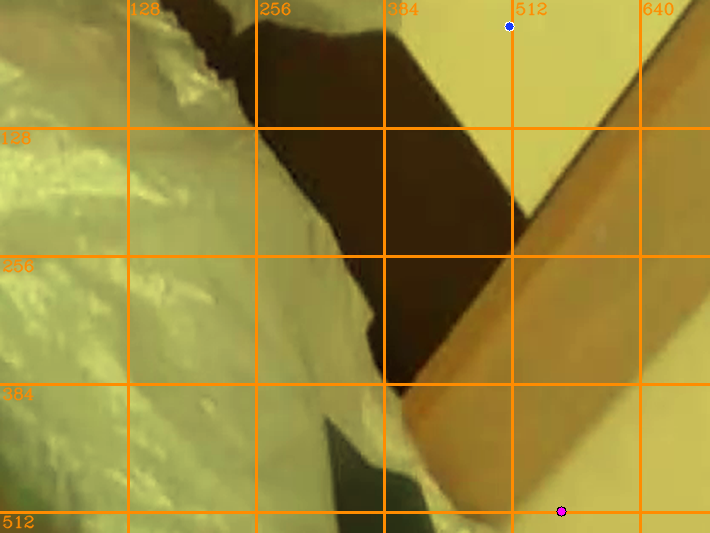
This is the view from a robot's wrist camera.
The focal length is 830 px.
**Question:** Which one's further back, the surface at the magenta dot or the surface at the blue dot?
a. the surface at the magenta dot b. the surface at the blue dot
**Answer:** a.

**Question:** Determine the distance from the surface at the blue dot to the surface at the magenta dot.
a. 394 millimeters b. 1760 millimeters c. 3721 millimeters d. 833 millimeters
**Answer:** a.

